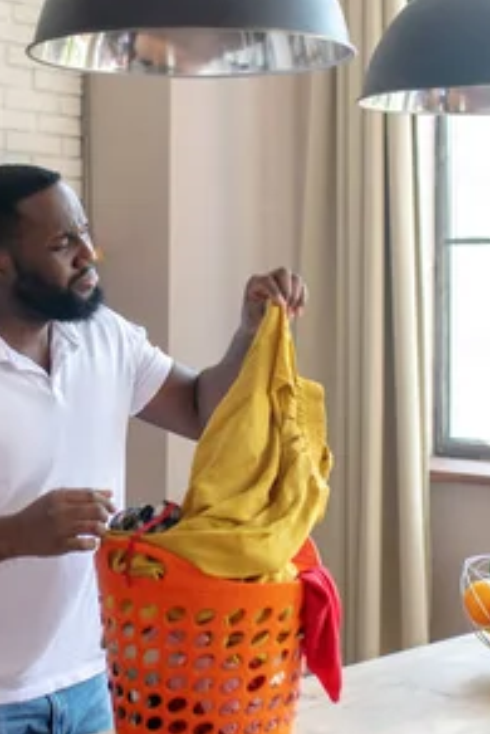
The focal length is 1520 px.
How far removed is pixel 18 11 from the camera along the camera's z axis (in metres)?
4.80

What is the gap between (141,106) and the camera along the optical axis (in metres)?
4.80

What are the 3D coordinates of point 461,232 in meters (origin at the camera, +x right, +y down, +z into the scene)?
(0.69, -0.43, 4.92)

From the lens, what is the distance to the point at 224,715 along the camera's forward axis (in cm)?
197

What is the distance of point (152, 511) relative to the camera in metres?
2.07

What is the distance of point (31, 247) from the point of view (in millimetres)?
2525

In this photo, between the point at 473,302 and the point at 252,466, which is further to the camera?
the point at 473,302

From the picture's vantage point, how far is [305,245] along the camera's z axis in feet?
15.8

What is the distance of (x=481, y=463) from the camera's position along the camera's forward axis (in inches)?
188

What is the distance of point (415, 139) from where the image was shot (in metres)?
4.63

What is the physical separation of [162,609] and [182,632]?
0.04 meters

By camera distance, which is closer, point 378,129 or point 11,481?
point 11,481

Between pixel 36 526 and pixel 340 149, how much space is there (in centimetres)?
291

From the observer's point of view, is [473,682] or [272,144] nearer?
[473,682]

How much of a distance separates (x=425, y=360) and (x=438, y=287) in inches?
15.1

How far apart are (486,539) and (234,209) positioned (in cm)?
130

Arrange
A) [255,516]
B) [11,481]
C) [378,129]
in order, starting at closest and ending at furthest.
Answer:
[255,516] < [11,481] < [378,129]

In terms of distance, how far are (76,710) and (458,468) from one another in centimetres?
245

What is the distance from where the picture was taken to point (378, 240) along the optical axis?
460 centimetres

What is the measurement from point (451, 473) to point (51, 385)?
2.37 m

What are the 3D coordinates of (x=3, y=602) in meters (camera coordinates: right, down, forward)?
(-0.37, 0.36, 2.35)

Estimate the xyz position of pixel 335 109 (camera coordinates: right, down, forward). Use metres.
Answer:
(0.29, -0.81, 4.79)

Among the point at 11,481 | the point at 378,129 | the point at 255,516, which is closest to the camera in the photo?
the point at 255,516
